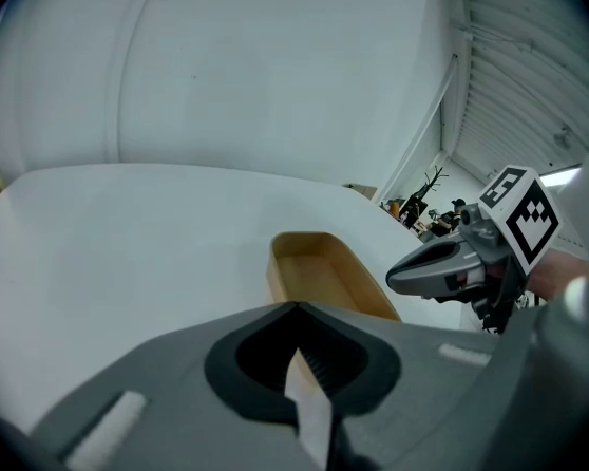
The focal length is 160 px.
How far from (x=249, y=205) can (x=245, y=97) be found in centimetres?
30.6

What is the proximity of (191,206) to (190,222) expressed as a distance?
4.0cm

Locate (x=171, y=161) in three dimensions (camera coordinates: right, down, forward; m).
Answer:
(-0.317, -0.187, 0.323)

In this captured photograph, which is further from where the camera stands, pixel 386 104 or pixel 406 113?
pixel 406 113

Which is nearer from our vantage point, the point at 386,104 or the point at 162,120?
the point at 162,120

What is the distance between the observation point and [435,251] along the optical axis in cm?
15.6

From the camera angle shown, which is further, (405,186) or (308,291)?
(405,186)

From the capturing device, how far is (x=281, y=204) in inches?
13.27

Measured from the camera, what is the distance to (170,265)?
14.9 cm

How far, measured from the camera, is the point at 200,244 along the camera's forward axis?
0.612ft

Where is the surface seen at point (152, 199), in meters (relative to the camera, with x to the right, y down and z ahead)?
(-0.228, -0.055, 0.201)

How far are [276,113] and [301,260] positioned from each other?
446 mm

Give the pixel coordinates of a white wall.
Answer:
[272,56]

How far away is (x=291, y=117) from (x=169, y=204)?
44.5cm

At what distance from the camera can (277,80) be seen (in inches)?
12.77

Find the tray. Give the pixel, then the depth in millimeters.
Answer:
[325,275], 205 millimeters

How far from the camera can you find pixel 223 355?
0.164 ft

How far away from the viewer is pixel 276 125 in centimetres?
42.9

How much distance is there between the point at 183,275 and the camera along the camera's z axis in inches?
5.86
